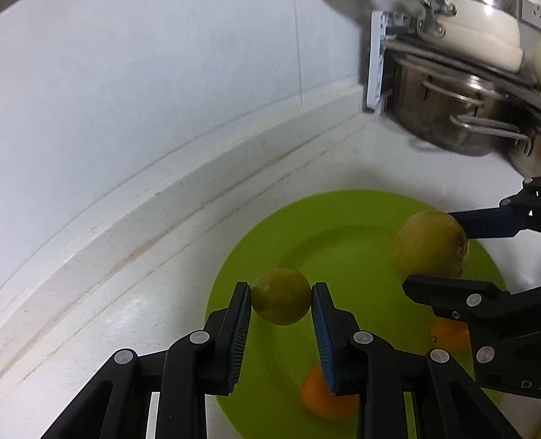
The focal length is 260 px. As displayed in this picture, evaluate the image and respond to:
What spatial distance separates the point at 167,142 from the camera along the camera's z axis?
0.20 m

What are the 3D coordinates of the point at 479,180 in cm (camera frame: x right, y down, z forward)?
(25.3, -4.9, 23.5)

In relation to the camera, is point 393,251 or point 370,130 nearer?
point 393,251

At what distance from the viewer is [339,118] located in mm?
330

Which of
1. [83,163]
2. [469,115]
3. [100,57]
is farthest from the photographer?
[469,115]

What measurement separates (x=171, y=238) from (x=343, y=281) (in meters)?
0.15

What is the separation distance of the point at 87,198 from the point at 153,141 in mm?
73

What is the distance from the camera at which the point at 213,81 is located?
7.90 inches

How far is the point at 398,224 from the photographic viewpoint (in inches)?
7.52

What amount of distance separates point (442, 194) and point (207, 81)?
25.5cm

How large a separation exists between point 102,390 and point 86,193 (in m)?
0.17

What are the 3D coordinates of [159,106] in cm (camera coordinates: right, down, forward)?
(-9.0, -9.1, 18.0)

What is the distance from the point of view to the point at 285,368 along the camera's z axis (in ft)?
0.45

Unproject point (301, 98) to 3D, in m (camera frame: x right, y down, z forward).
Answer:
(0.036, -0.145, 0.284)

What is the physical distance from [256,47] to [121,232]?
20.9 cm

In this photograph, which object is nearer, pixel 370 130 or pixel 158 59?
pixel 158 59

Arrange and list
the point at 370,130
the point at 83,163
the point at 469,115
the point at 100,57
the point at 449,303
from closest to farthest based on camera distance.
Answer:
the point at 449,303
the point at 100,57
the point at 83,163
the point at 469,115
the point at 370,130

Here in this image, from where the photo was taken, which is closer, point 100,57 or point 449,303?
point 449,303

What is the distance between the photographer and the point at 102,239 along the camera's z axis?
0.18m

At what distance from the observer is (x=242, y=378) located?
125mm

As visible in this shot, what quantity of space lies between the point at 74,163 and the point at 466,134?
41.7 centimetres

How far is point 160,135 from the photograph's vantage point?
19.5 centimetres

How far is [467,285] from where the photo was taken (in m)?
0.08
